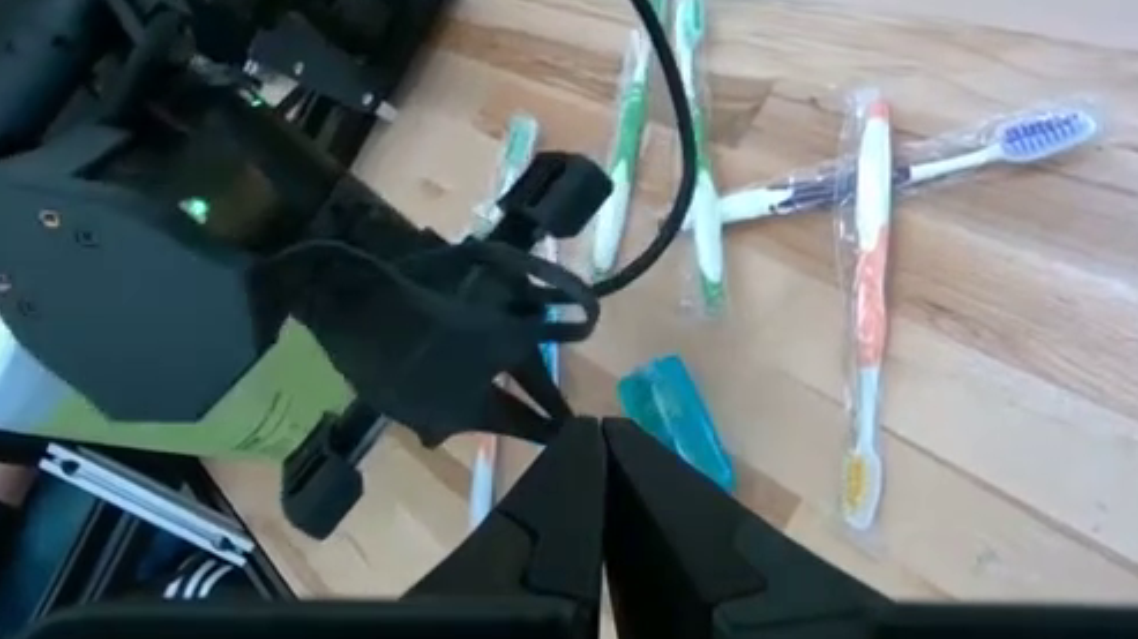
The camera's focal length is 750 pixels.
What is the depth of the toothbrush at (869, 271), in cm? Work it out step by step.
Physical size: about 18.6 cm
Endpoints: (861, 529), (875, 98)
Apparent size = sqrt((875 - 861)^2 + (529 - 98)^2) = 431 px
Distance = focal length * physical size / apparent size = 750 * 18.6 / 431 = 32.4 cm
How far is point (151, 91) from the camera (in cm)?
21.2
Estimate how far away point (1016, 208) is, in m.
0.299
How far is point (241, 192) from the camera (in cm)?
20.9
